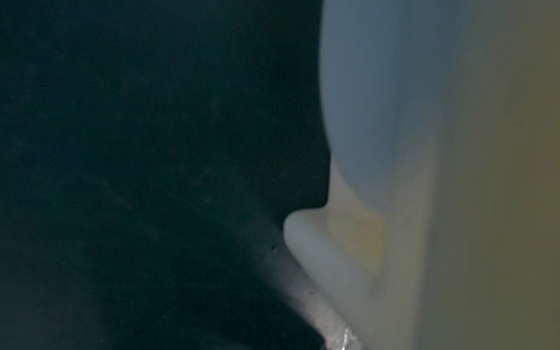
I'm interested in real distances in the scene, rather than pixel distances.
how far is it the spot at 161,301 to the spot at 197,290
0.009m
what is distance between the spot at 213,320 and the spot at 299,176
0.045m
distance from the spot at 231,57 to the spot at 113,130?
0.030m
I'd like the distance from the camera to the spot at 248,240.
0.081m
Checking: how far is the spot at 213,320 from my camera right now?
0.082m
is the spot at 231,57 further away than 0.2m from cam
Return a boolean.
false
